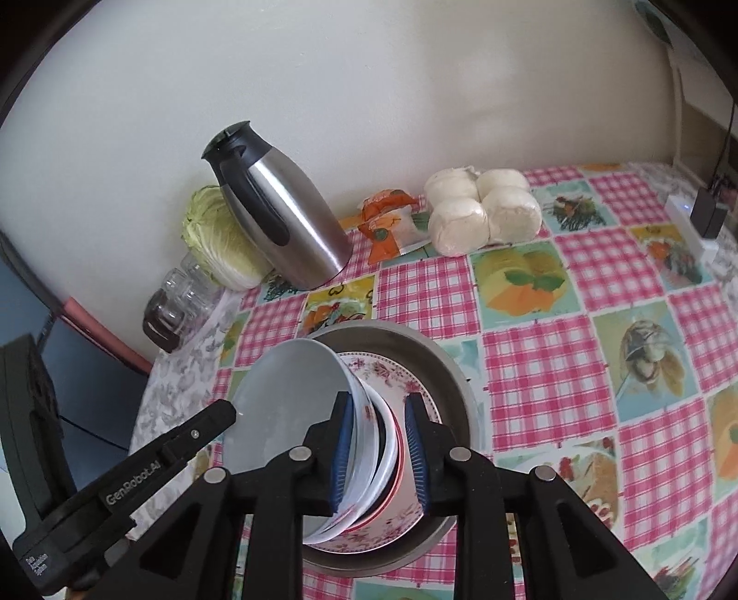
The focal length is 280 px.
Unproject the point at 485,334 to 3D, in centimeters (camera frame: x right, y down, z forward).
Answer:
(11.7, 0.9, 28.1)

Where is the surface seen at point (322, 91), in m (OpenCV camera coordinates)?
(-0.084, -0.382, 0.341)

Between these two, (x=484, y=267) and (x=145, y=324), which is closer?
(x=484, y=267)

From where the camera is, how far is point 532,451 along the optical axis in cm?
20.0

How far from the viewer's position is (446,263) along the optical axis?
353 millimetres

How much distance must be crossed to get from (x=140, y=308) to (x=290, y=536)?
1228 millimetres

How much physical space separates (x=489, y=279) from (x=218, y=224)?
0.403 m

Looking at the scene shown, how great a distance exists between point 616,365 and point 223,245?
0.552 meters

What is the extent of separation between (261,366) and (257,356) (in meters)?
0.254

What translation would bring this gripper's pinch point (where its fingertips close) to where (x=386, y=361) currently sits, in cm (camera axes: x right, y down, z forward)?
(1.0, -0.5, 11.4)

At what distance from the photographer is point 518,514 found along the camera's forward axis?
0.204 feet

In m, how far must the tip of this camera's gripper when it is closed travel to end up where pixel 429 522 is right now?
0.112

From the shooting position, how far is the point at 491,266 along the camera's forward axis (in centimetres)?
31.9

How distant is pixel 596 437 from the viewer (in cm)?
17.8

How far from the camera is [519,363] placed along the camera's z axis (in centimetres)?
24.9

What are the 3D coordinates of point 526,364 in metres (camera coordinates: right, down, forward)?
(0.147, 0.038, 0.245)

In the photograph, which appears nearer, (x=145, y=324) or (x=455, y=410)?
(x=455, y=410)

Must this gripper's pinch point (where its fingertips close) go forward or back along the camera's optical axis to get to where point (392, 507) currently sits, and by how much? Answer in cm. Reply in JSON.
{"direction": "forward", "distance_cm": 6.8}

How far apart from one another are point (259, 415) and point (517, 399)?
217 millimetres

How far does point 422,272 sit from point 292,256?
18.8cm

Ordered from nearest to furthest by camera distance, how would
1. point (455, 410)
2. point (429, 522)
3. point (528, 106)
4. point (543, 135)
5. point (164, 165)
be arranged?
point (429, 522), point (455, 410), point (528, 106), point (543, 135), point (164, 165)

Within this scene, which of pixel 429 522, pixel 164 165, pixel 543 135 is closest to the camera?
pixel 429 522

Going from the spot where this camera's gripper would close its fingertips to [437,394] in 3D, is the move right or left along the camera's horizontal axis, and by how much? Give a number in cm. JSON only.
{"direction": "right", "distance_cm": 4.8}

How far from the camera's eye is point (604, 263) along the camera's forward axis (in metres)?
0.250

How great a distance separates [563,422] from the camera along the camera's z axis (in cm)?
20.0

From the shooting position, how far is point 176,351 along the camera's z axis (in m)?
0.526
